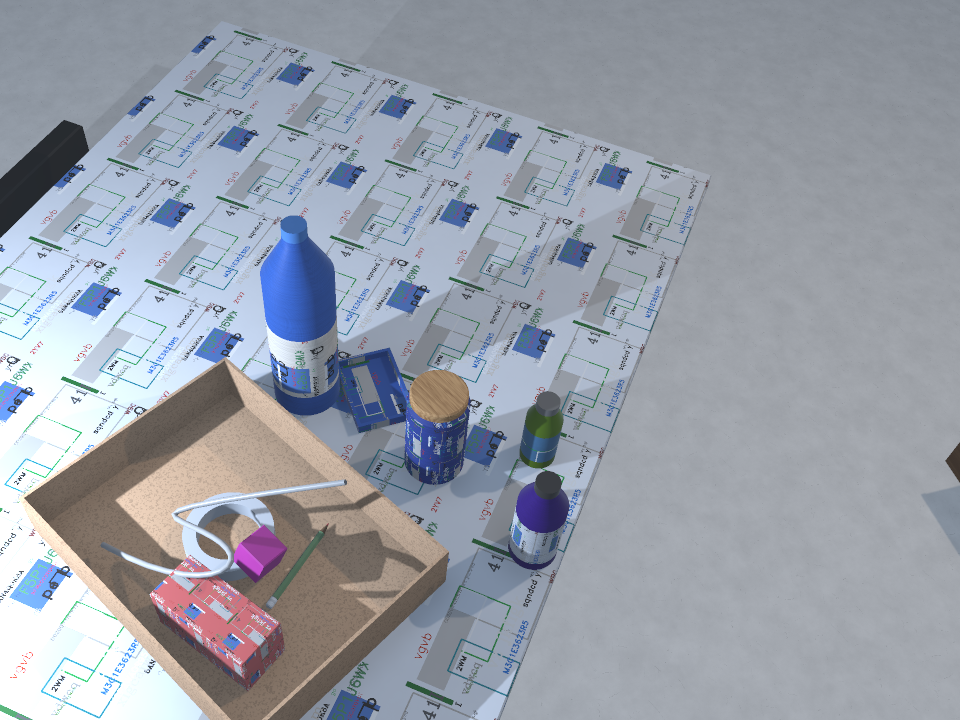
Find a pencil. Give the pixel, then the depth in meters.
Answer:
(296, 568), 1.238 meters

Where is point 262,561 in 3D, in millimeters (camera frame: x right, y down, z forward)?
(-247, 229, 1179)

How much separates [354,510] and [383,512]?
0.197ft

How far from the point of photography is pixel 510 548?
1276 millimetres

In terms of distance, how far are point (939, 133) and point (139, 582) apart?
3044 millimetres

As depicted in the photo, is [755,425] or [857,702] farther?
[755,425]

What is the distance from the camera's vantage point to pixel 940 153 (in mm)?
3315

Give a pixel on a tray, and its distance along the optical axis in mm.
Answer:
[373, 389], 1423 mm

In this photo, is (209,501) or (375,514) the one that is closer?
(209,501)

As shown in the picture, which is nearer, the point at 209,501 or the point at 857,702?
the point at 209,501

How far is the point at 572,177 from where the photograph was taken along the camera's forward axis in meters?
1.734

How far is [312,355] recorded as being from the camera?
1.295 metres

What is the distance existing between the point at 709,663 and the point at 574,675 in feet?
0.951

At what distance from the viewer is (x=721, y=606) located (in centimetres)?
226.1

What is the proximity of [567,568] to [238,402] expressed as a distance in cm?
111.1

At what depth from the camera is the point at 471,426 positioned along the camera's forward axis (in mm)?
1401

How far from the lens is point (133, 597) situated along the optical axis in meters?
1.208

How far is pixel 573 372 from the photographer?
147.3 cm

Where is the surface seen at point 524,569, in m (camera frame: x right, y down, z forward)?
(0.055, 0.257, 1.274)
